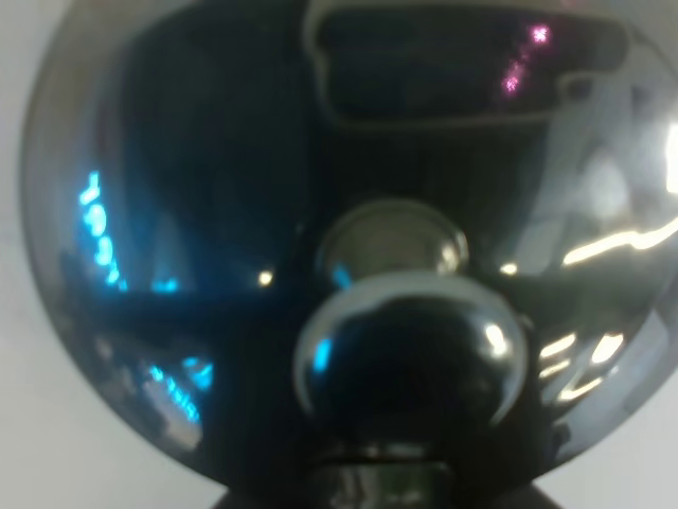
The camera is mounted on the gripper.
<question>Compared with pixel (3,155), is pixel (124,459) closer to the camera?</question>
<answer>nope</answer>
<question>Estimate the distance between the camera and pixel (89,463). Round it.</question>
<answer>roughly 20 cm</answer>
<question>What's the camera's distance to pixel (144,494)? Round it.</question>
<answer>roughly 21 cm</answer>
<question>i need the depth for pixel (13,309)
Round it.</question>
<answer>roughly 19 cm</answer>
<question>distance between pixel (3,155) and pixel (124,459)? Round it.</question>
<answer>roughly 10 cm</answer>
